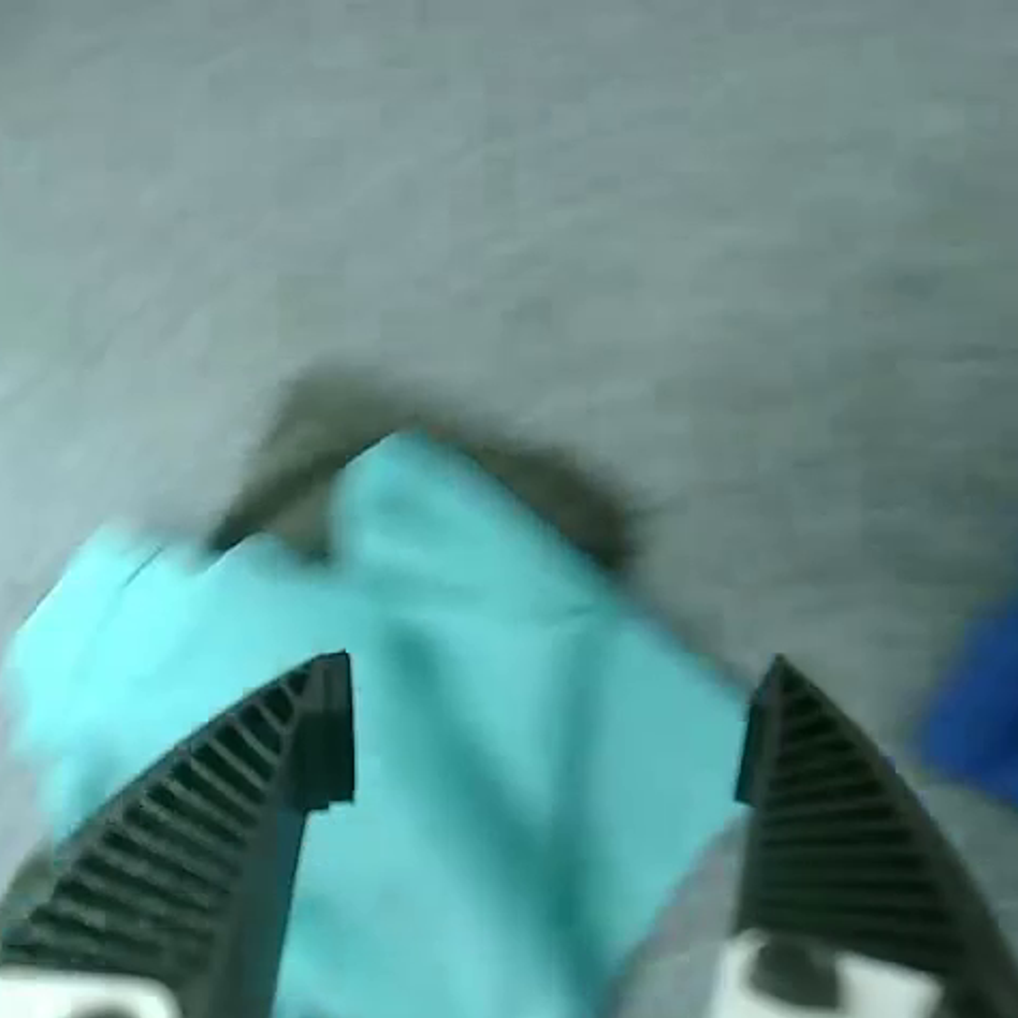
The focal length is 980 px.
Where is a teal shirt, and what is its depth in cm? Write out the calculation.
Location: (480, 688)
Opposite edges: (117, 527), (623, 958)
Apparent span = sqrt((623 - 117)^2 + (958 - 527)^2) = 665 px
Physical span ≈ 21.7 cm
Depth = focal length * physical span / apparent span = 980 * 21.7 / 665 = 32.0 cm
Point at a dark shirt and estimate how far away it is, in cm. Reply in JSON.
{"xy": [353, 419], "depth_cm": 33.1}
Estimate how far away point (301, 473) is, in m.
0.34
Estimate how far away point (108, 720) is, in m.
0.34
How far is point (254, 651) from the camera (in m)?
0.32
